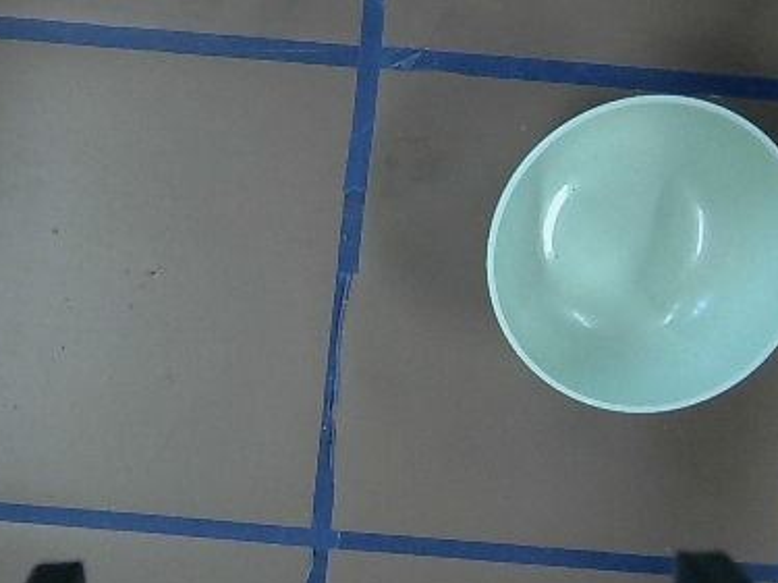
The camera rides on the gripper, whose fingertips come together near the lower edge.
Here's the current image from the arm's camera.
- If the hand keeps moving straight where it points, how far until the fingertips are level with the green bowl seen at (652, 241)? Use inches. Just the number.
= 11.6
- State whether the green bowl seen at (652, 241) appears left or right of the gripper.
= right
